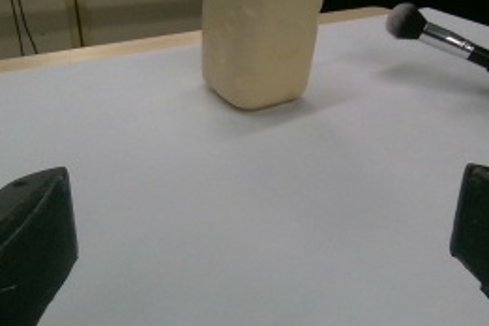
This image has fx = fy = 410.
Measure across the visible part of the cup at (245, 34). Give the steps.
True size: about 9.5 cm
Edge pixels: (203, 33), (315, 36)
Size in pixels = sqrt((315 - 203)^2 + (36 - 33)^2) = 112 px
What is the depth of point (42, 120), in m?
0.330
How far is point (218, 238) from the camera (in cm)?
23.2
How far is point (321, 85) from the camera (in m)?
0.413
